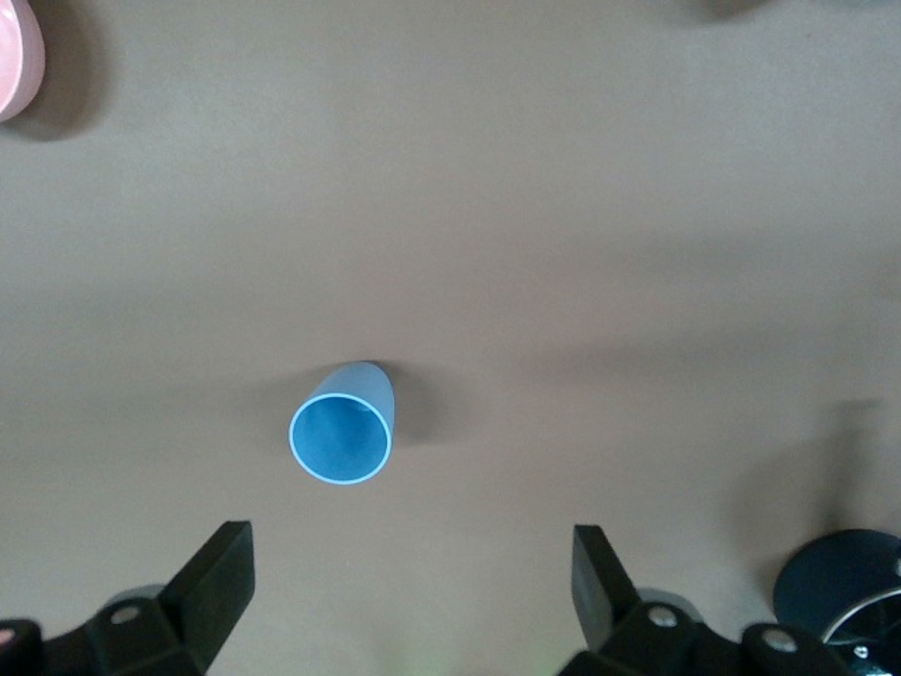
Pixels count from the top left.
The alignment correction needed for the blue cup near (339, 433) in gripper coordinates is 8.8 cm to the left and 6.1 cm down.
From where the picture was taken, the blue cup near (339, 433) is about 48.8 cm away.
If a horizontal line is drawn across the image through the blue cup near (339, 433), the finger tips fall below it.
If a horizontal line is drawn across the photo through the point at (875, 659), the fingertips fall above it.
